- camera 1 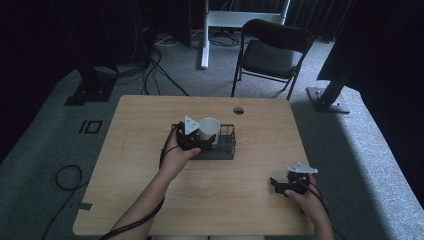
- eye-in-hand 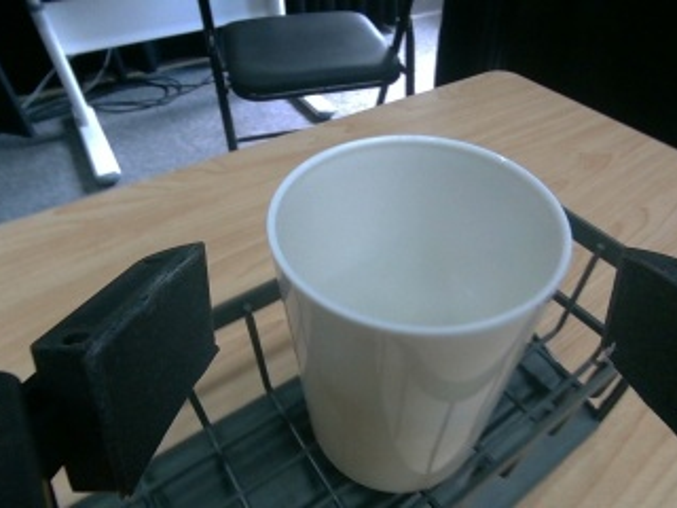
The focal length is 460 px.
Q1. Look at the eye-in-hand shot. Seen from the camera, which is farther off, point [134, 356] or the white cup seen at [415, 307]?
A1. the white cup seen at [415, 307]

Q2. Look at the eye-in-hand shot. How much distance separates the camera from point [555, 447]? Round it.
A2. 20 cm

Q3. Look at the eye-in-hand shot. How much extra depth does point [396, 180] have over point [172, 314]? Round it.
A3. 6 cm

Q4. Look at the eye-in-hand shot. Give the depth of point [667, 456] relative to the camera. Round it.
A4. 21 cm

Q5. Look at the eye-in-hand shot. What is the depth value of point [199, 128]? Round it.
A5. 158 cm

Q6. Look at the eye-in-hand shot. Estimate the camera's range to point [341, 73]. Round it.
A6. 90 cm

